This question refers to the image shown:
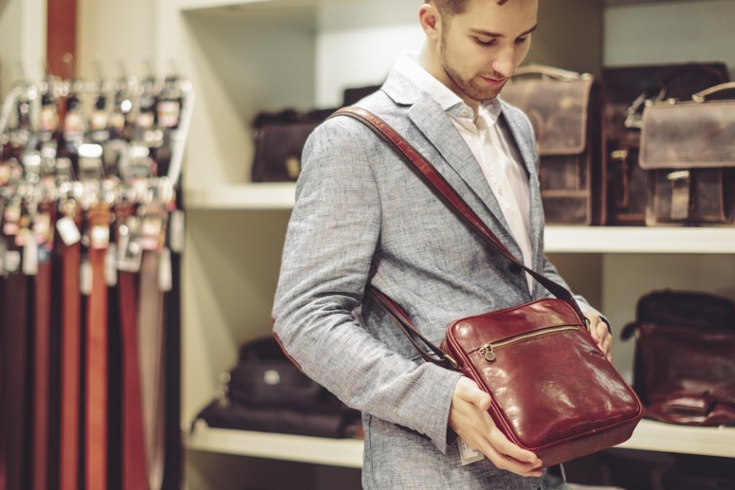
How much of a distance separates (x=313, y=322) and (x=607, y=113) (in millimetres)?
1594

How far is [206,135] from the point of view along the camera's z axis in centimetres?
323

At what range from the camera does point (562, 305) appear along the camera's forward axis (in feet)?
5.82

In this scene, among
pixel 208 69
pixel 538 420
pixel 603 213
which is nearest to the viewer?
pixel 538 420

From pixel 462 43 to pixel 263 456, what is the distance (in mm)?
1839

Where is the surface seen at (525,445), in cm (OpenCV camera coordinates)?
(23, 29, 155)

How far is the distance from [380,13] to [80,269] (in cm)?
122

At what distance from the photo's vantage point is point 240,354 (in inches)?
131

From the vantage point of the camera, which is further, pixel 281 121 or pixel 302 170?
pixel 281 121

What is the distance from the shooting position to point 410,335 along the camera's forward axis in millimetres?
1681

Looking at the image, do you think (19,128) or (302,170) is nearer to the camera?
(302,170)

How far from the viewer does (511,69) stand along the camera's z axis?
5.63 feet

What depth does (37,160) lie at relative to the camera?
2962 millimetres

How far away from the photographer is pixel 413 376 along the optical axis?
1581 mm

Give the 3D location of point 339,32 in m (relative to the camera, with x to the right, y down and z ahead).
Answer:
(-0.10, -0.74, 3.64)

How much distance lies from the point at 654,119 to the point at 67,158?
1.61m

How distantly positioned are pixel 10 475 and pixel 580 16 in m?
2.07

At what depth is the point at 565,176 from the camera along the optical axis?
2682 mm

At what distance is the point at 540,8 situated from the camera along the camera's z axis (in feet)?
9.46

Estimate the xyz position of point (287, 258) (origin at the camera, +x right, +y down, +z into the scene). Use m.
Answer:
(-0.13, 0.02, 1.70)

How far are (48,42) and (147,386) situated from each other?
141 centimetres

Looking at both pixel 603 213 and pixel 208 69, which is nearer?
pixel 603 213

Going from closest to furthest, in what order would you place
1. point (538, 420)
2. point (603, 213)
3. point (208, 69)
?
point (538, 420) → point (603, 213) → point (208, 69)
